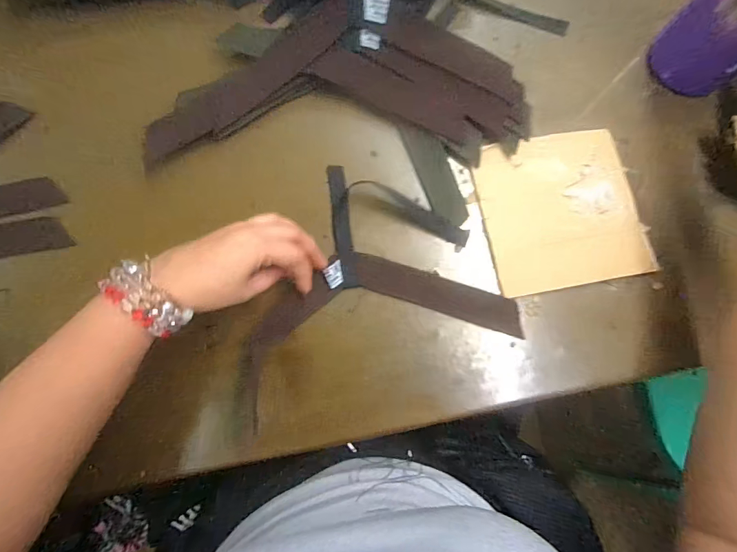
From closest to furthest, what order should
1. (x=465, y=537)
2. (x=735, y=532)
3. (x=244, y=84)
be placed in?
(x=465, y=537) < (x=735, y=532) < (x=244, y=84)

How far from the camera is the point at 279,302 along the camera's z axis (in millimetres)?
361

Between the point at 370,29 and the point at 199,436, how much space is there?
16.47 inches

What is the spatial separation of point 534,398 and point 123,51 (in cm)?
53.6

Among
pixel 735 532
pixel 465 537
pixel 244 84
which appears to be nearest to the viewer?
pixel 465 537

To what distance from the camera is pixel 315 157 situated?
1.298 ft

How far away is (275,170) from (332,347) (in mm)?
189

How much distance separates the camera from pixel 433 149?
0.397 metres

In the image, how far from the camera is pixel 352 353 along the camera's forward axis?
1.192 feet

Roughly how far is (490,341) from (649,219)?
0.215 meters

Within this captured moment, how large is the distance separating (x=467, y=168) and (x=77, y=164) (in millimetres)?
391

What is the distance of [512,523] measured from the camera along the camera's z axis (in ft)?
0.745

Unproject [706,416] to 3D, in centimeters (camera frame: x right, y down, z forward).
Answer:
(27.8, 11.6, 31.6)

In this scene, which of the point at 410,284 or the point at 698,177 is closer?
the point at 410,284

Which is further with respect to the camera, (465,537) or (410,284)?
(410,284)

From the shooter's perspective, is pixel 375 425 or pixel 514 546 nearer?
pixel 514 546

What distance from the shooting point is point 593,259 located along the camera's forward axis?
38.5 cm

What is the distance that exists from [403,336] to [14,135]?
44.5 centimetres

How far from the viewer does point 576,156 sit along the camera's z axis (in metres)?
0.401

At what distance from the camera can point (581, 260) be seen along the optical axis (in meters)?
0.383

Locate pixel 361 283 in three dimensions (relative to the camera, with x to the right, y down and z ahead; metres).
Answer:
(-0.007, 0.008, 0.371)

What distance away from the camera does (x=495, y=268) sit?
0.377 m

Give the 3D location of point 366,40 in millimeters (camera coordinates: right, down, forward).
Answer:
(-2, -234, 382)
